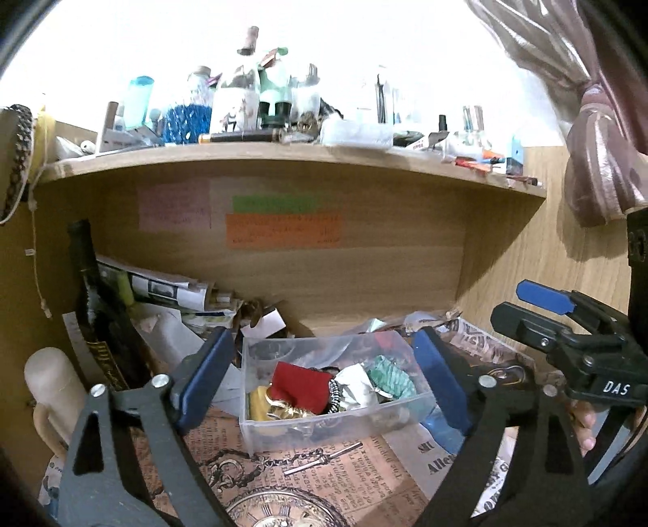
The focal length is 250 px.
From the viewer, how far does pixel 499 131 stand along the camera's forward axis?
39.9 centimetres

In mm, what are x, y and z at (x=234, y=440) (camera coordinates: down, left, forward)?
(229, 114, 243)

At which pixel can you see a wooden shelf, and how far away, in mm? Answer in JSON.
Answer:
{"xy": [284, 156], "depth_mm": 200}

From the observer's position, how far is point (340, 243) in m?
0.462

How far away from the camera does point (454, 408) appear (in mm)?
66

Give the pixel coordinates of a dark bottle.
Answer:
(93, 300)

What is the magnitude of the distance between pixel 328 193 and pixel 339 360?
0.990ft

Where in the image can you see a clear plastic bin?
(320,436)

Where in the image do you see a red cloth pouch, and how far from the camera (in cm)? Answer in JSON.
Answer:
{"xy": [300, 385], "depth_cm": 28.9}

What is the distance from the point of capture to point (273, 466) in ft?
0.697

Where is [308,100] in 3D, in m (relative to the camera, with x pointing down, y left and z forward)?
(-0.216, 0.021, 0.284)

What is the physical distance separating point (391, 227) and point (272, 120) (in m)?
0.310

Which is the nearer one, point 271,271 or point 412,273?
point 271,271

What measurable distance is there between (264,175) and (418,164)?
26.1cm

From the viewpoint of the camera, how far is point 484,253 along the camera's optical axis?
1.526ft

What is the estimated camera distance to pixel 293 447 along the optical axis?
0.237 m

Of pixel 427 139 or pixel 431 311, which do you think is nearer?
pixel 427 139

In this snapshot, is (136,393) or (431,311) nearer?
(136,393)

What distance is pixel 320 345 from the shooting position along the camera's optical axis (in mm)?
395

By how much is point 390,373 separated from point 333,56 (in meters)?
0.577

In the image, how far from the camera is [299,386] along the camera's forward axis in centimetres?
28.8
